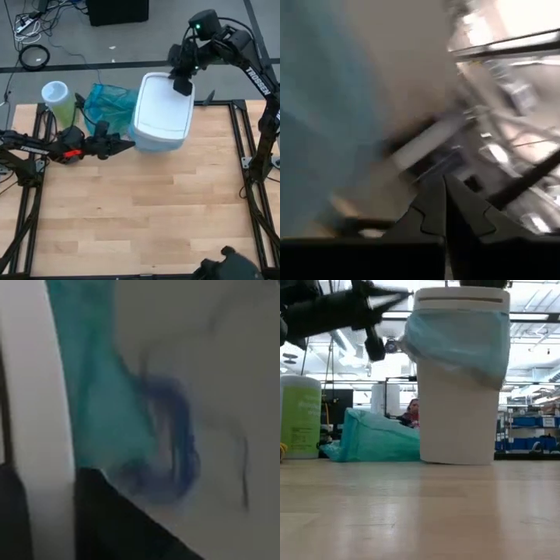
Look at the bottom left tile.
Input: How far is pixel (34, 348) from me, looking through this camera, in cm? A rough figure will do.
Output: 11 centimeters
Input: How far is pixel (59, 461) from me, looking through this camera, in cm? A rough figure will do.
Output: 11 centimeters
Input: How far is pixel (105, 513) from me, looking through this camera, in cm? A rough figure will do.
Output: 8 centimeters
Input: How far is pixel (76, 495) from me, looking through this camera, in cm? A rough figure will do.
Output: 9 centimeters
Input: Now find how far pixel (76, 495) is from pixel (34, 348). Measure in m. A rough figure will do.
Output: 0.03 meters
